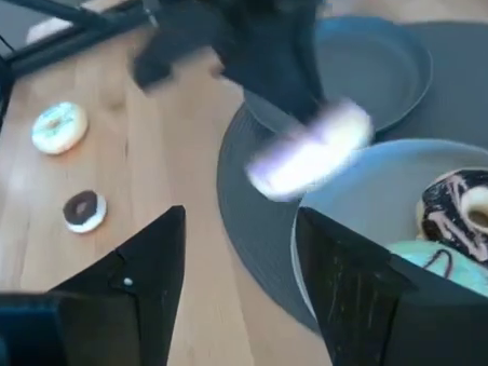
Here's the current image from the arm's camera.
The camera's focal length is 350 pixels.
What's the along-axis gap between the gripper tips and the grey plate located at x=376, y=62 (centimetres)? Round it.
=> 32
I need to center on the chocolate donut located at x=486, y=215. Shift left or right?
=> right
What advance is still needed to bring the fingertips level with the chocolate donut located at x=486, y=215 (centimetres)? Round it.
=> 13
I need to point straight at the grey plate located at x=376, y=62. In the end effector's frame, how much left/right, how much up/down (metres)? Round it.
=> 0.17 right and 0.03 up
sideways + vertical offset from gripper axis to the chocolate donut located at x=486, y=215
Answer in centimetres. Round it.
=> 19 right and 6 down
